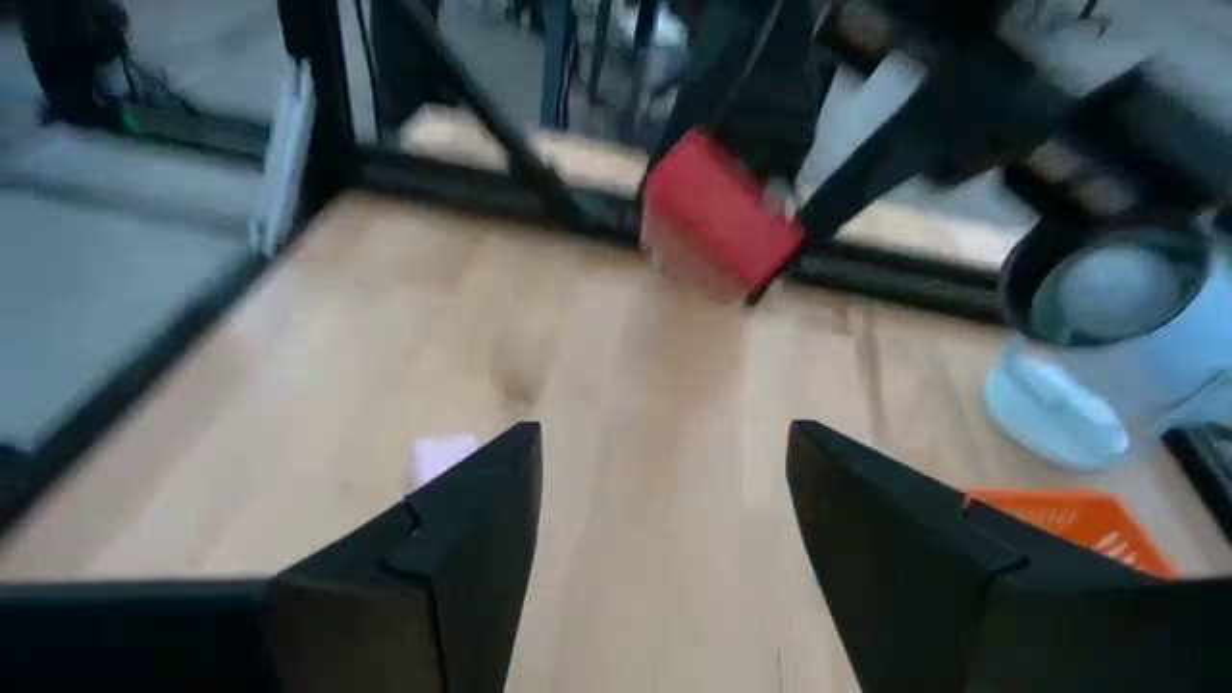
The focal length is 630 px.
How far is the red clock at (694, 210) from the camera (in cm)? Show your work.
Physical span ~ 3.7 cm
Opposite edges: (650, 170), (771, 280)
Span in the image = sqrt((771 - 650)**2 + (280 - 170)**2) = 164 px
Distance from the camera = focal length * physical span / span in the image = 630 * 3.7 / 164 = 14.2 cm
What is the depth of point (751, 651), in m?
0.323
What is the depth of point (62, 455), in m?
0.348
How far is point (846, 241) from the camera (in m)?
0.598
